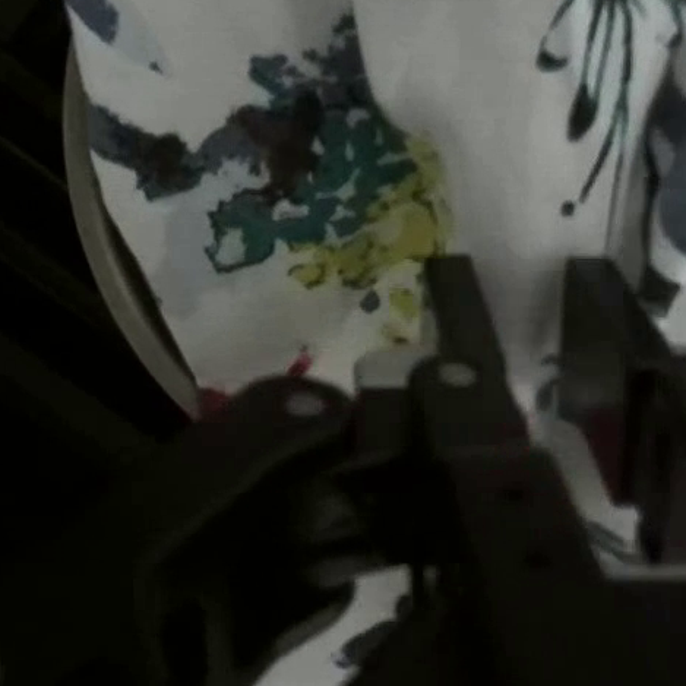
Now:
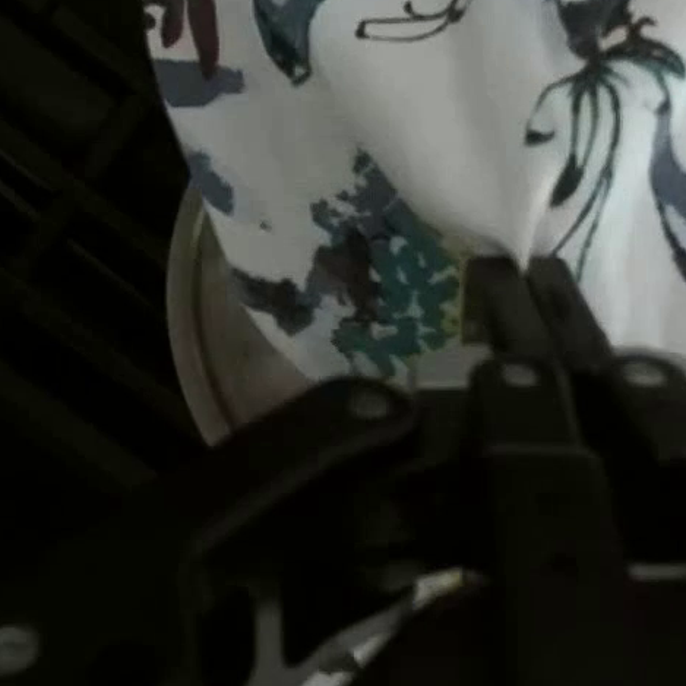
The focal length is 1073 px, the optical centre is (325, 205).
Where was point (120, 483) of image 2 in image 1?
[51, 407]
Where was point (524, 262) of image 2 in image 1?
moved
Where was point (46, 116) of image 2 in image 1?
out of view
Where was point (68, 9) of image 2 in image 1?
out of view
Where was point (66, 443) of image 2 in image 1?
out of view
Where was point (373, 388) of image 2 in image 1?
on the gripper
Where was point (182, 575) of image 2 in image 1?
on the gripper
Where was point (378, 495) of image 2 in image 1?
on the gripper
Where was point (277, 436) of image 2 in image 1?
on the gripper
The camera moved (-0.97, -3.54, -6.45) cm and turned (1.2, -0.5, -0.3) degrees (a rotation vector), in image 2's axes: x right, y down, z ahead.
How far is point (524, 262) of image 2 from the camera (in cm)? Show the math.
In image 1: it moved, so can't triangulate
Depth ≈ 16.0 cm
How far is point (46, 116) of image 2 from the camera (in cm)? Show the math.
In image 1: out of view, so can't triangulate
Depth ≈ 40.2 cm
